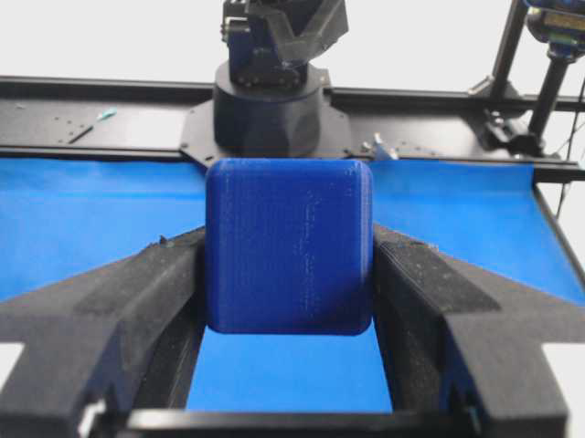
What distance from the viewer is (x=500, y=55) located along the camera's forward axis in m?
0.758

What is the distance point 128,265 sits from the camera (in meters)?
0.121

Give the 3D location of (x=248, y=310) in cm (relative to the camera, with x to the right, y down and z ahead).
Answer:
(-0.8, 2.2, 13.5)

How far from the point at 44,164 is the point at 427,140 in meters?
0.457

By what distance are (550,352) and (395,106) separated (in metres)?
0.737

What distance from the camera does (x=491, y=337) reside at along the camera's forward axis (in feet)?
0.290

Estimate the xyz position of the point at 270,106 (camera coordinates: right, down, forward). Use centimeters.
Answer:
(-1.3, -11.3, 60.2)

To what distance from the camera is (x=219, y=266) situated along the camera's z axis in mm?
135

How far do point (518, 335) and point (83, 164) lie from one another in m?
0.621

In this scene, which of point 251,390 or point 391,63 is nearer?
point 251,390

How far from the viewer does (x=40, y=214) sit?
59.6 centimetres

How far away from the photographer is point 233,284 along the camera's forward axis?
0.135 meters

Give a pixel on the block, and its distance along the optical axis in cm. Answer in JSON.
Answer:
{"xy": [290, 247], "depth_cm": 13.5}

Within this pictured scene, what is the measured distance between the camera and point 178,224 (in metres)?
0.594

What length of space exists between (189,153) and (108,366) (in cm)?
57.1

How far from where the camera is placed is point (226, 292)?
0.135m

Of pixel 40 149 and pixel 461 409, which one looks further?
pixel 40 149

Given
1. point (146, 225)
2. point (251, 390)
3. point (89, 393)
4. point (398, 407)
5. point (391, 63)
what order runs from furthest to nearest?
point (391, 63)
point (146, 225)
point (251, 390)
point (398, 407)
point (89, 393)
